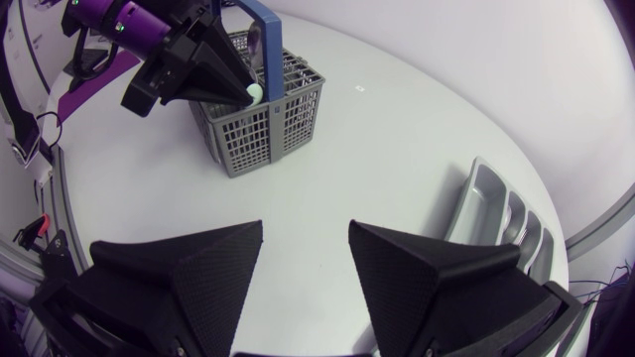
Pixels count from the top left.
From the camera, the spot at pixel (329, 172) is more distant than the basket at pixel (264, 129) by 0.07 m.
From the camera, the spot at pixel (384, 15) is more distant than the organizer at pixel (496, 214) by 0.28 m.
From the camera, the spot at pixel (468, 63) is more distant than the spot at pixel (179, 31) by 0.35 m.
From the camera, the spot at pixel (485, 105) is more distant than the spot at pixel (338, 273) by 0.25 m.
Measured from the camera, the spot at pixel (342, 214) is 0.30 m away.
